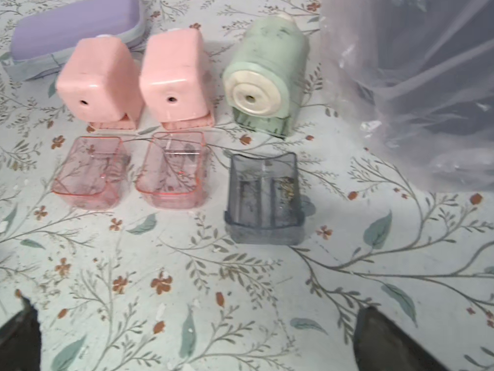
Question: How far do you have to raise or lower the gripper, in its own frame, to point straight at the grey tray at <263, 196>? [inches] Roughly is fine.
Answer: down: 3

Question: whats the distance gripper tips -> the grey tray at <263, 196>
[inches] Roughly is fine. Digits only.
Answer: 8

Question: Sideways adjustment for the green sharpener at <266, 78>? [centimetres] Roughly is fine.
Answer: right: 5

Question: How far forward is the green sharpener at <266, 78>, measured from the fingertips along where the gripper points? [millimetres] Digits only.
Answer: 177

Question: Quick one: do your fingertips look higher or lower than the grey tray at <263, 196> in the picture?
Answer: lower

